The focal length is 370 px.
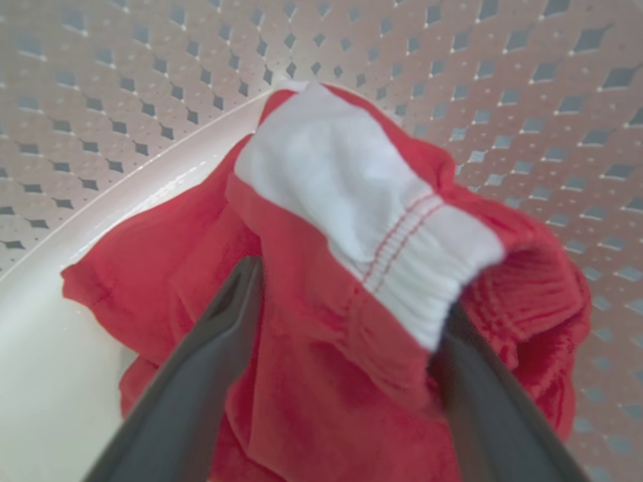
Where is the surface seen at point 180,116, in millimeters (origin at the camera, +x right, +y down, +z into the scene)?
(-53, -47, 144)

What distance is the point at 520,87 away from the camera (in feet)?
0.364

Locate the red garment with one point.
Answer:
(316, 403)

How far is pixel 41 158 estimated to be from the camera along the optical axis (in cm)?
12.0

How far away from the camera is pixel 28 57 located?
0.092 m

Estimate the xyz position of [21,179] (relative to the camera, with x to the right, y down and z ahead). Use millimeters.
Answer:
(-94, -20, 120)

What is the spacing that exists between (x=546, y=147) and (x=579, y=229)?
1.31 inches

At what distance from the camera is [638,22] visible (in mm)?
76

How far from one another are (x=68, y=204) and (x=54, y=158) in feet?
0.084

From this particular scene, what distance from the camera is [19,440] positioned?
6.94 inches

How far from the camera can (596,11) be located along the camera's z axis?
0.267ft

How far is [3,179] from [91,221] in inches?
1.81

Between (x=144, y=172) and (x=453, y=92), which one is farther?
(x=144, y=172)

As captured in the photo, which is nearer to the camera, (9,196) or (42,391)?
(9,196)

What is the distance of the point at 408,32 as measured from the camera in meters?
0.121

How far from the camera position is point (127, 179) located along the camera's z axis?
0.509 ft

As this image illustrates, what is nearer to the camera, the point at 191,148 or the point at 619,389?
the point at 619,389

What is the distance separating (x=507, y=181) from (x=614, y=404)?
90 mm
